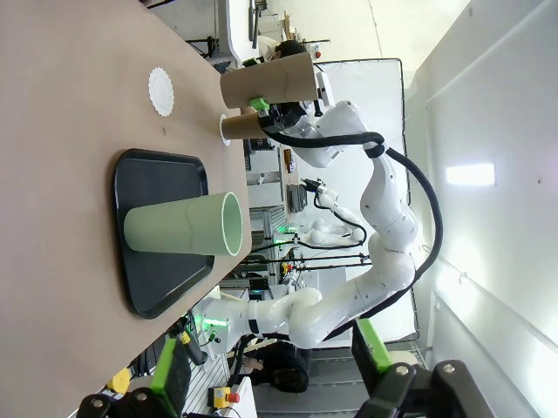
Question: Is the surface at (x=459, y=138) more in the foreground than the green cup near (x=180, y=234)? Write 1 for yes and 0 for no.
Answer: 0

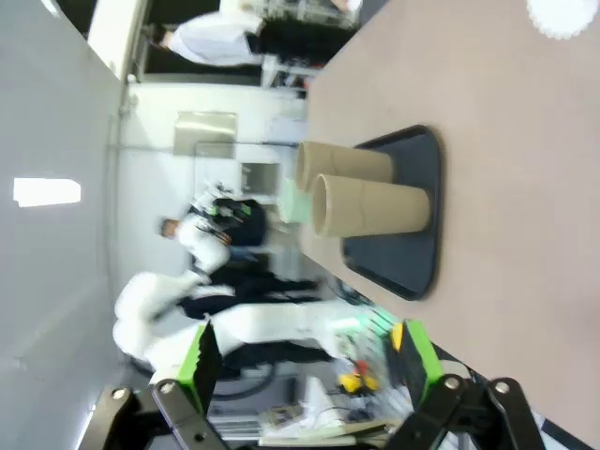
Question: Is the surface at (x=215, y=247) more in the foreground than the tan cup near (x=369, y=207)? Write 1 for yes and 0 for no.
Answer: 0

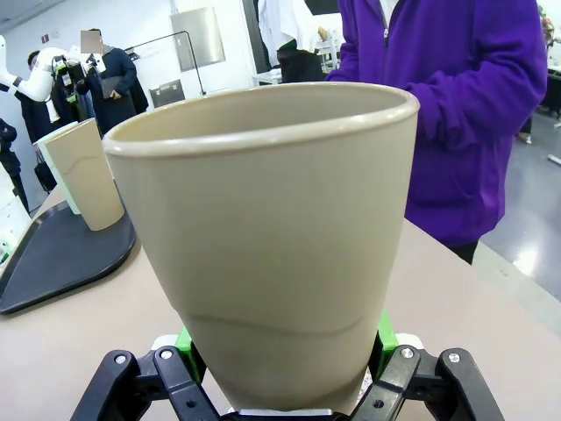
Question: Is the brownish-tan cup near (x=273, y=238) more in the foreground than the surface at (x=53, y=407)? Write 1 for yes and 0 for no.
Answer: 1

